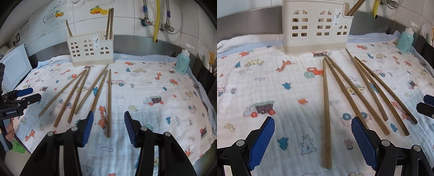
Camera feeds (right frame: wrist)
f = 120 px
Relative to the camera, the cream holder at (x=315, y=25) sits at a depth of 0.27 m.
Relative to the camera, the patterned cloth at (x=232, y=81) sits at a depth of 0.20 m.
Relative to the camera, point (x=288, y=29) sits at a depth of 0.25 m.
Relative to the camera, point (x=307, y=85) sits at a depth of 0.22 m.
